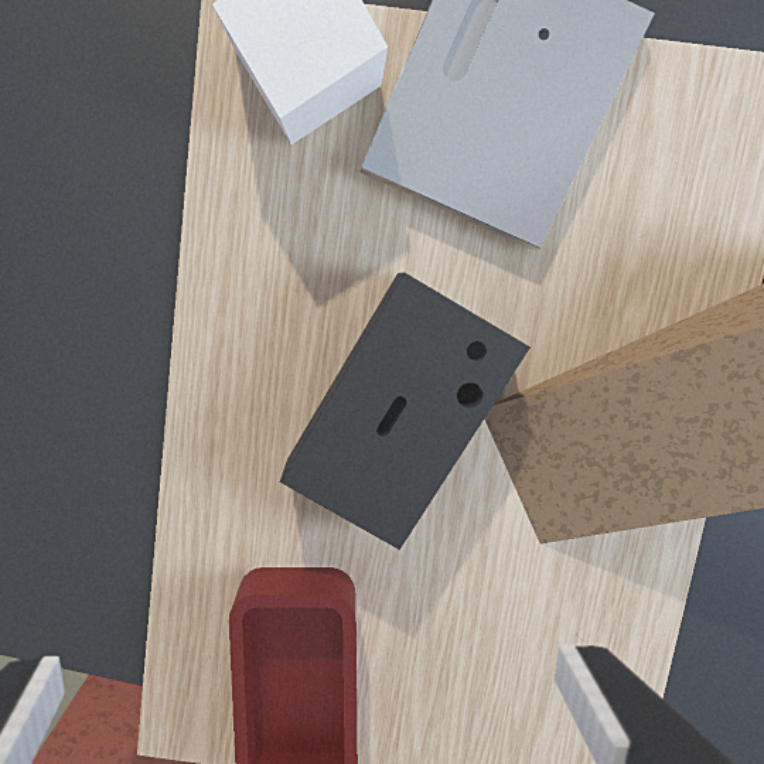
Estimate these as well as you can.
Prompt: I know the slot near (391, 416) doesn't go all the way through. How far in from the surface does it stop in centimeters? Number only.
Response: 0.8

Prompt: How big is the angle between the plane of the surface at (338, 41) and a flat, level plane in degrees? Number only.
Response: 0

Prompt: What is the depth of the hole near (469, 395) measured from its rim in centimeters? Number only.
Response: 1.2

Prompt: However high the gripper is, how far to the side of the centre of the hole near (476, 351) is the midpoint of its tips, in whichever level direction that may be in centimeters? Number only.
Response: 6.6

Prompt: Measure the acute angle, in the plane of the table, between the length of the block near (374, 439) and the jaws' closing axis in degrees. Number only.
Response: 59

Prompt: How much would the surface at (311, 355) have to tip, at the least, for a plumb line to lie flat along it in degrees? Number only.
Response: 90

